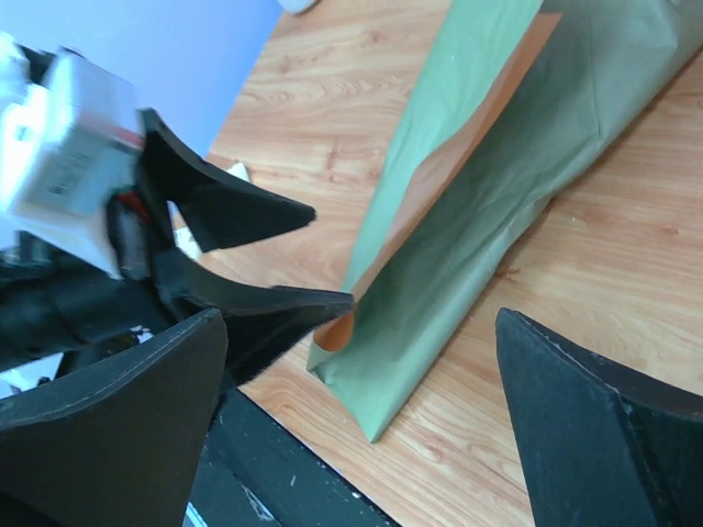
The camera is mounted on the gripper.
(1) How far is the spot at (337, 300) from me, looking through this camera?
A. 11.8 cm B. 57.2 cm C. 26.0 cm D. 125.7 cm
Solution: C. 26.0 cm
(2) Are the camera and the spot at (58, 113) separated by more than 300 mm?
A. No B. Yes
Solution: A. No
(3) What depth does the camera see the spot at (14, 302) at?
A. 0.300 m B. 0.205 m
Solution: B. 0.205 m
